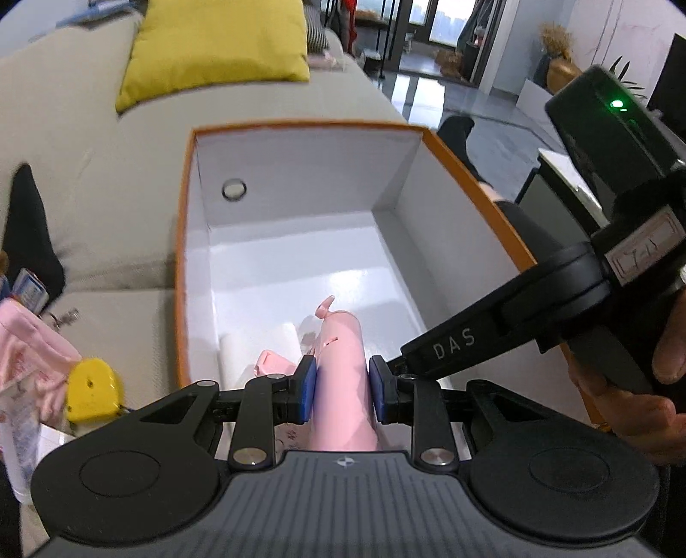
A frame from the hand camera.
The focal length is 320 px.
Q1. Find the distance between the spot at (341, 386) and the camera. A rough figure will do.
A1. 12 cm

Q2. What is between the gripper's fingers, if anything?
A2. A smooth pink, rounded object with a small curled tip is between the fingers.

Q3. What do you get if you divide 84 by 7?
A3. Dividing 84 by 7 gives 12.

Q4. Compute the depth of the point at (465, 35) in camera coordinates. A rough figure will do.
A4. 244 cm

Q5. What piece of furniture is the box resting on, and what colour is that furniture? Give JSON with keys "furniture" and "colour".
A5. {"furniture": "sofa", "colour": "beige"}

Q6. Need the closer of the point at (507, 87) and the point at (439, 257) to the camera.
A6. the point at (439, 257)

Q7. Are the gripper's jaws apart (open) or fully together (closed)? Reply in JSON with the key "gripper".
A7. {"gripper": "open"}

